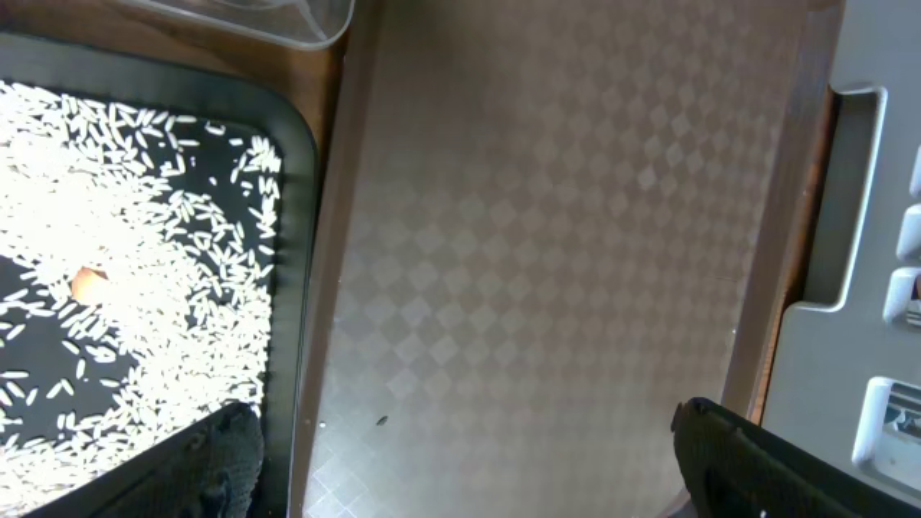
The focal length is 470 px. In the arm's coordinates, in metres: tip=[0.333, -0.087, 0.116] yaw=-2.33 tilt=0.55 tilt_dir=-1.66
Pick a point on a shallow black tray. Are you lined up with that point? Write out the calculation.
Shallow black tray: pixel (55, 65)
Going straight down, the gripper lands at: (340, 303)
Gap right in the image: about -0.087 m
Gap up in the image: about 0.086 m
Image right, in the arm's axes = (cos(yaw), sin(yaw)) = (cos(-2.33), sin(-2.33)) = (-0.688, -0.725)
Image up, in the arm's axes = (-sin(yaw), cos(yaw)) = (0.725, -0.688)
Move = gap right * image right + gap up * image up = -0.087 * (-0.688, -0.725) + 0.086 * (0.725, -0.688) = (0.122, 0.004) m
New position = tip + move = (0.333, -0.087) + (0.122, 0.004) = (0.455, -0.083) m
Distance to move = sqrt(0.122^2 + 0.004^2) = 0.122 m
Lined up (within 0.02 m)? 0.122 >= 0.02, so no
